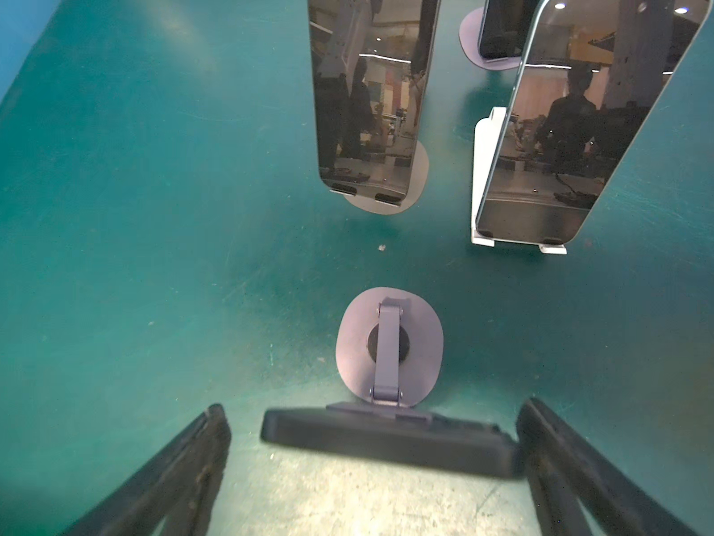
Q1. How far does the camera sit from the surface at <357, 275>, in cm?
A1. 25.9 cm

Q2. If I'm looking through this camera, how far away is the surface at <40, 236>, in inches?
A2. 12.5 in

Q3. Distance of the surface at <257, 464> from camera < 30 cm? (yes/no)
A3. Yes

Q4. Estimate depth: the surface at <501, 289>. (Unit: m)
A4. 0.239 m

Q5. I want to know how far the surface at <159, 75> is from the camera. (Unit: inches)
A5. 13.7 in

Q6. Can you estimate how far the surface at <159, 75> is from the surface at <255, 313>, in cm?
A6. 29.9 cm

